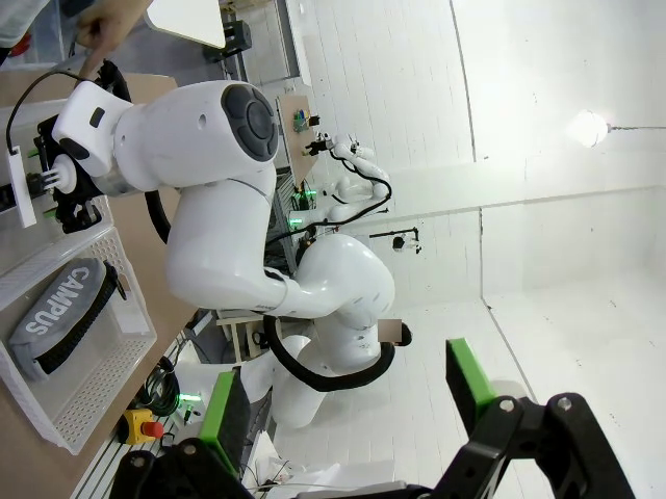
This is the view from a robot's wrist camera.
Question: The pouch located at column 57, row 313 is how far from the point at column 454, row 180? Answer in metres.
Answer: 3.96

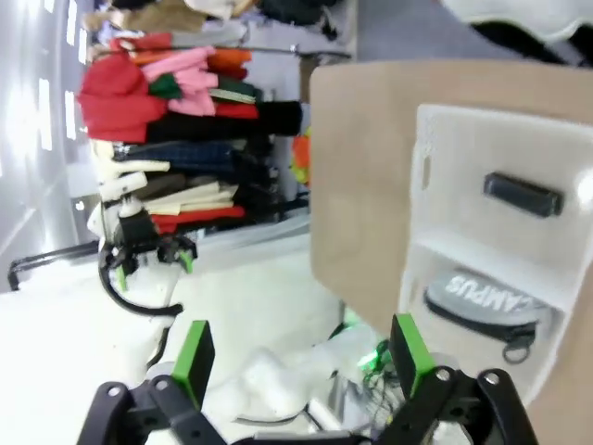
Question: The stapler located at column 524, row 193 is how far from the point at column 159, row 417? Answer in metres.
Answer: 0.44

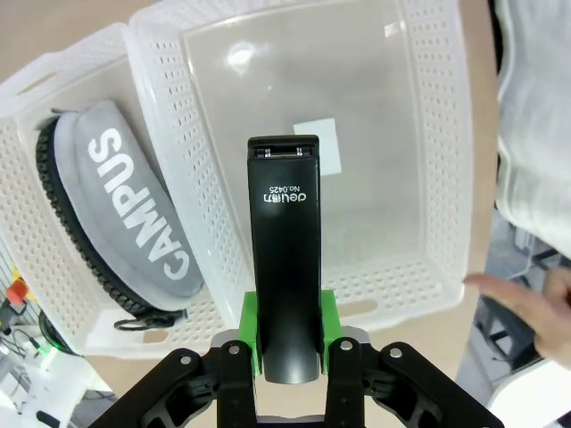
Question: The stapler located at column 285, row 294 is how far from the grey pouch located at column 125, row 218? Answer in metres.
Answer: 0.19

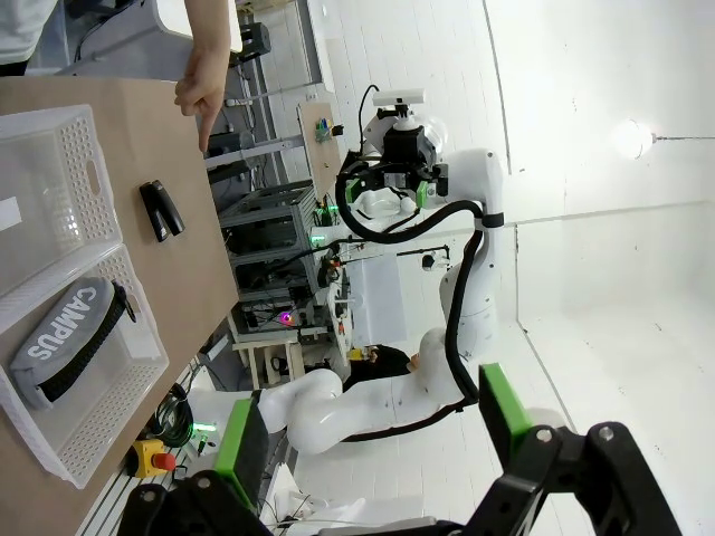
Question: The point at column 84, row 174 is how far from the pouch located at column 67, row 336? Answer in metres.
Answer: 0.23

